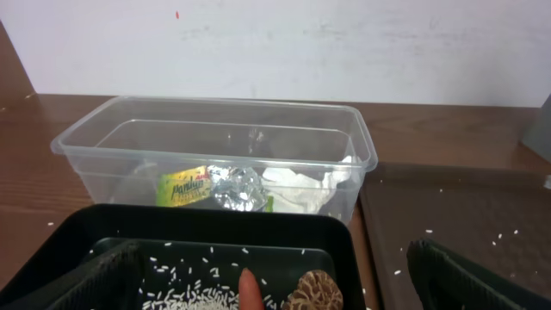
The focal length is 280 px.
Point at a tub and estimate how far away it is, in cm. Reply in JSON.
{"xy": [215, 147], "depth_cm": 39.8}
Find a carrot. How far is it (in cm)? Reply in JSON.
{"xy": [250, 291], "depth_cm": 23.1}
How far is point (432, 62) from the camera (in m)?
0.563
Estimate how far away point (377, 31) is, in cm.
53.5
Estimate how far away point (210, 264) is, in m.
0.270
